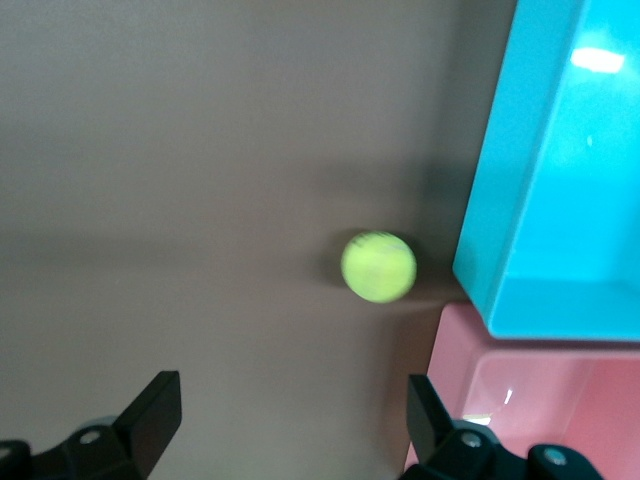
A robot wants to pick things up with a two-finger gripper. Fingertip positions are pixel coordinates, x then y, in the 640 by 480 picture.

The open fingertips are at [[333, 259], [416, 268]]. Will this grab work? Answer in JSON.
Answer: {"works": true}

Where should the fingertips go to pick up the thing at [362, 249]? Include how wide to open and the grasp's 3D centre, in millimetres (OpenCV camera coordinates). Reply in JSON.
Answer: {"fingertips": [[336, 283], [416, 241]], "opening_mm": 89, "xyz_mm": [53, 21, 385]}

